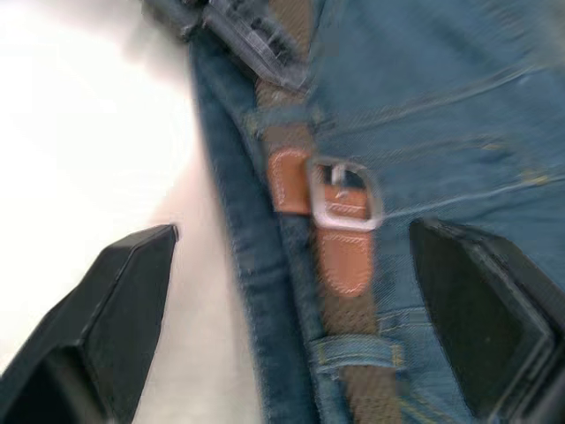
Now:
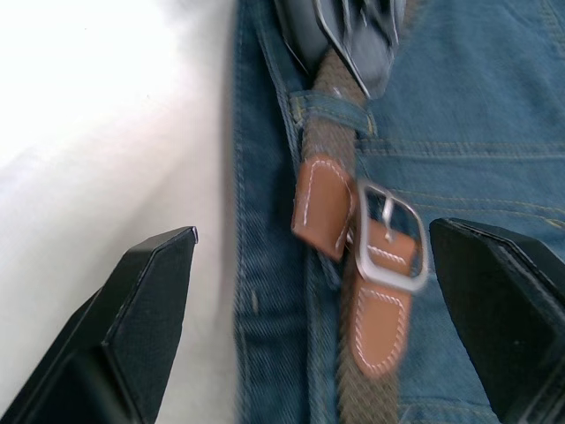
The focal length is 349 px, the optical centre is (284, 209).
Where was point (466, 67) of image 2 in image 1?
[389, 40]
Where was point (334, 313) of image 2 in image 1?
[307, 258]
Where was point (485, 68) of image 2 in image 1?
[407, 35]
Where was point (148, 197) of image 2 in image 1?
[160, 214]
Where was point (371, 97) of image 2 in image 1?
[308, 95]
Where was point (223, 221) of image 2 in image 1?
[217, 216]
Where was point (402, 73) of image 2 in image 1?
[331, 64]
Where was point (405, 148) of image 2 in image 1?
[346, 123]
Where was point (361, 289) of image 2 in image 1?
[325, 236]
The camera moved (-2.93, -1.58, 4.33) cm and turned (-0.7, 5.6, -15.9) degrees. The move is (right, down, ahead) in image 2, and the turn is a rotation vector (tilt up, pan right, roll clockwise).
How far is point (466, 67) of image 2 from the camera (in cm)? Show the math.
In image 1: (389, 40)
Lens distortion: small
With the camera's turn undone = (389, 40) rotated by (0.7, -5.6, 15.9) degrees = (395, 70)
Parallax in x = 395 − 466 = -71 px
Pixels from centre = 395 − 284 = 111 px
Depth = (focal length × move right − pixels from centre × move ahead) / parallax = (349 × (-2.93) − 111 × 4.33) / (-71) = (-1022.57 − 480.63) / (-71) = -1503.2 / (-71) = 21.2 cm
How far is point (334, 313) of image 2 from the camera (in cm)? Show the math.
In image 1: (307, 258)
Lens distortion: small
With the camera's turn undone = (307, 258) rotated by (0.7, -5.6, 15.9) degrees = (260, 253)
Parallax in x = 260 − 334 = -74 px
Pixels from centre = 260 − 284 = -24 px
Depth = (focal length × move right − pixels from centre × move ahead) / parallax = (349 × (-2.93) − (-24) × 4.33) / (-74) = (-1022.57 − (-103.92)) / (-74) = -918.65 / (-74) = 12.4 cm
